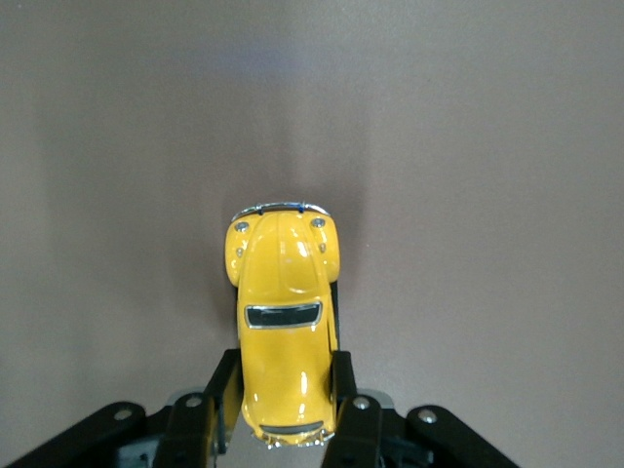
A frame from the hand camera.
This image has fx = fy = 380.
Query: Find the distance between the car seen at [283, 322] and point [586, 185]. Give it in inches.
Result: 6.1 inches
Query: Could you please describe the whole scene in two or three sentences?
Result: A shiny yellow toy car is held between the two dark fingers of a gripper at the bottom of the view. Behind it is a plain grey surface with soft shadows, and nothing else is resting on it.
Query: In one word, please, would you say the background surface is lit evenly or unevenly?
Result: Unevenly
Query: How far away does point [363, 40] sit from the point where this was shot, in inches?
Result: 6.2 inches
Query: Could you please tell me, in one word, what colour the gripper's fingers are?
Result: Black
